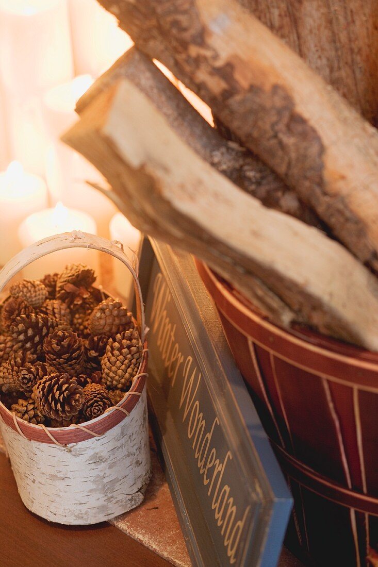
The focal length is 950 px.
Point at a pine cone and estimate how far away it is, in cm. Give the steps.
Location: (121, 360)
Edges: (112, 389), (131, 329)
Size in pixels = √((131 − 112)² + (389 − 329)²) = 63 px
Actual size ≈ 6.0 cm
Depth = focal length × actual size ÷ size in pixels = 950 × 6.0 ÷ 63 = 90.5 cm
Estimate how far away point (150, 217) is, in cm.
69.2
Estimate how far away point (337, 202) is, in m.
0.729
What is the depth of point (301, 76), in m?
0.727
